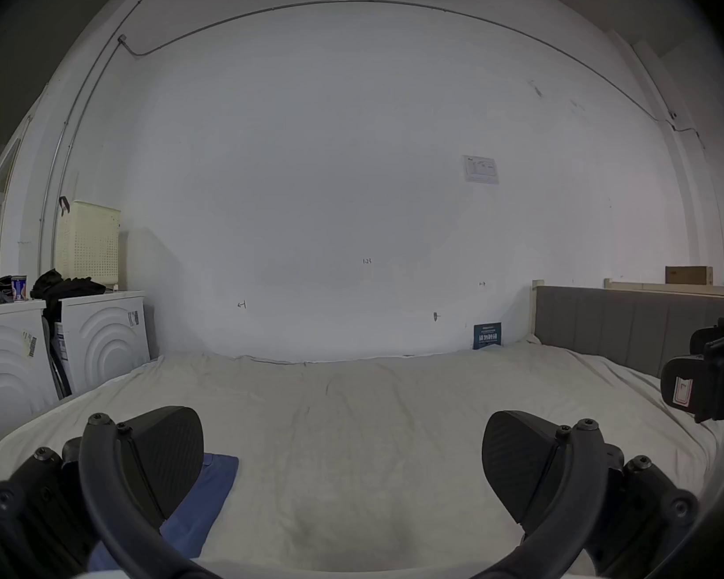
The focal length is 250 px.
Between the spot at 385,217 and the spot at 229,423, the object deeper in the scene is the spot at 385,217.
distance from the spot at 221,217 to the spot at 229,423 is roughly 104 centimeters
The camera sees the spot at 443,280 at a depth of 123 centimeters.
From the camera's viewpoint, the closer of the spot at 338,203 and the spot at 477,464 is the spot at 477,464.
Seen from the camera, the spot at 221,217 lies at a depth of 116 centimeters.
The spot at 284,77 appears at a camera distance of 111 centimeters.
